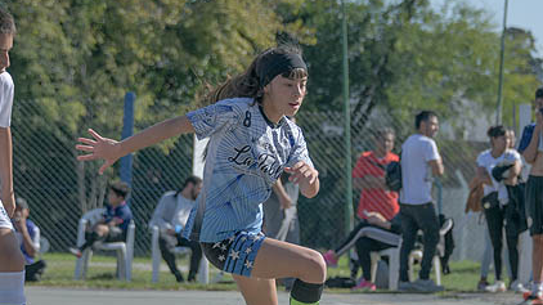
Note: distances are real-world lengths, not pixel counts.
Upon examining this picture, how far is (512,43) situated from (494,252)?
130 feet

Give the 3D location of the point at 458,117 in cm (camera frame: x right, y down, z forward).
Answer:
(746, -139, 4832)

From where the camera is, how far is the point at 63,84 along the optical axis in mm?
27461

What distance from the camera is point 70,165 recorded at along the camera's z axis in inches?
888

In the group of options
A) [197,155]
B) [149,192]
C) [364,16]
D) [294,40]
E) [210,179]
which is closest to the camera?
[210,179]

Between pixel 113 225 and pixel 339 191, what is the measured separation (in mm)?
8735

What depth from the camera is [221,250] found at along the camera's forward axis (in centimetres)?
581

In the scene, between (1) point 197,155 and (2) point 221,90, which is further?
(1) point 197,155

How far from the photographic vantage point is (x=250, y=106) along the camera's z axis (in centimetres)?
596

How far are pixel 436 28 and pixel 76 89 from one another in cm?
2374

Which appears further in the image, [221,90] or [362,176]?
[362,176]

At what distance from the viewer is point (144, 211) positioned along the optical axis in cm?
2212

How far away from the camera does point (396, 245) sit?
15.2 m

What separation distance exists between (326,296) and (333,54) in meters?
31.1

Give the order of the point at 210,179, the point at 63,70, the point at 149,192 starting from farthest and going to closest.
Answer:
the point at 63,70
the point at 149,192
the point at 210,179

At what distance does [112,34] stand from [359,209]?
14.7 metres

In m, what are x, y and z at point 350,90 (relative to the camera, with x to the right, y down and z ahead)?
(2.94, -2.29, 45.10)

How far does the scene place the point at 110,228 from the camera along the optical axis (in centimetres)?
1607

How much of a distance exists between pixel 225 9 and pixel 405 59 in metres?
17.0

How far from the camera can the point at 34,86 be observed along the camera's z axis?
88.1 ft

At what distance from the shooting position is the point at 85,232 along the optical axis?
53.2ft

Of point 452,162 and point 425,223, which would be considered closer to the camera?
point 425,223

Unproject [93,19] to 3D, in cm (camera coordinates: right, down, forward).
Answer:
(-421, -313, 2906)
